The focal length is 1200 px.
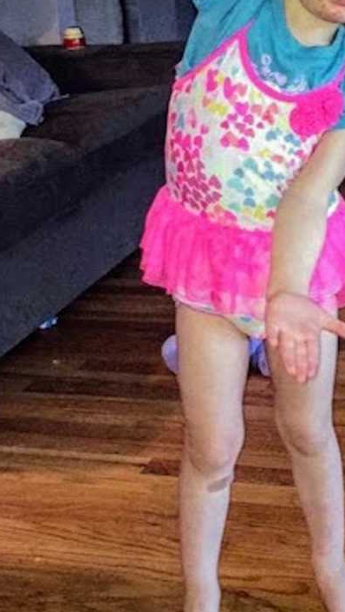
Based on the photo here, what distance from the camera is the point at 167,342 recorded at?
8.36 feet

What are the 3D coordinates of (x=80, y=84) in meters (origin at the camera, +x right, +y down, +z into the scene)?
(-0.27, -0.64, 3.47)

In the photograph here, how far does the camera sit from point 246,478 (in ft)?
6.81

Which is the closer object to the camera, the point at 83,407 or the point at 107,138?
the point at 83,407

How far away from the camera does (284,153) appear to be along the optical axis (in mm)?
1382

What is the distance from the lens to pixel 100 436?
7.52ft

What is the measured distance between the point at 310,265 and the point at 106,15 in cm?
437

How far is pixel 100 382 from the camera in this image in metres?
2.55

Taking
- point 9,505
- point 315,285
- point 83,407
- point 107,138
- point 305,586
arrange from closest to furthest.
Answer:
point 315,285 → point 305,586 → point 9,505 → point 83,407 → point 107,138

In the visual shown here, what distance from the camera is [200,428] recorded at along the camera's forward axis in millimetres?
1472

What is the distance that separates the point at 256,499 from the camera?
200cm

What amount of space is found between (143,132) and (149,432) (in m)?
1.04

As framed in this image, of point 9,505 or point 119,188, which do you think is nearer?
point 9,505

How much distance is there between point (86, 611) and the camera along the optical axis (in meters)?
1.74

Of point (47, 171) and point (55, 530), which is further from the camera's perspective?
point (47, 171)

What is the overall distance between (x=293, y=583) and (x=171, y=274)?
0.57 m

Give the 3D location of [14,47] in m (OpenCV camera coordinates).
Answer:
(-0.42, -0.69, 3.20)

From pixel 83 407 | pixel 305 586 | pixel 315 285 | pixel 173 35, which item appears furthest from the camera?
pixel 173 35

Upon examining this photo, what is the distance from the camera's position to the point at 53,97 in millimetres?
3310

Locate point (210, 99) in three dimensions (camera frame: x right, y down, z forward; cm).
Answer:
(4, -24, 138)

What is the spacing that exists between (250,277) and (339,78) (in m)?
0.25

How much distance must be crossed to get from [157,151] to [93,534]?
57.5 inches

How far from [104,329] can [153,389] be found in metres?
0.40
